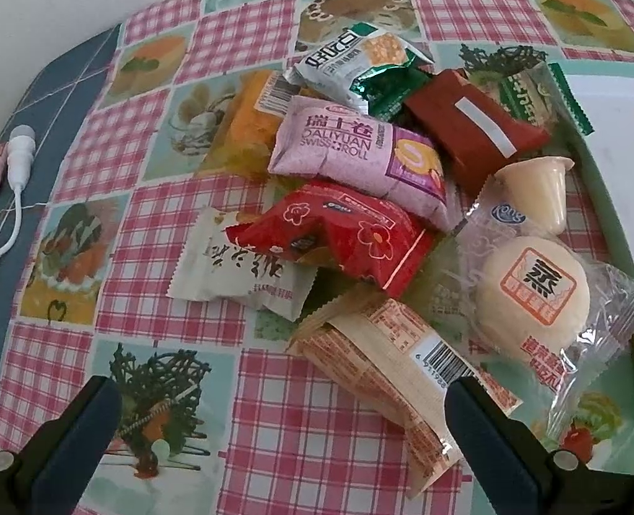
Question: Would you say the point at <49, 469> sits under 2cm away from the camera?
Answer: No.

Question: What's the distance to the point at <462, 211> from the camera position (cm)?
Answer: 21.1cm.

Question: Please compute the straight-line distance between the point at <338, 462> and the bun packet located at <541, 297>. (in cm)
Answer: 12.2cm.

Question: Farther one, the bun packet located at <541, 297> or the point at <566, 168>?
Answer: The point at <566, 168>.

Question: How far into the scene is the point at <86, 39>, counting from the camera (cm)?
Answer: 51.6cm.

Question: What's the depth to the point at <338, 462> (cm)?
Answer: 16.9cm.

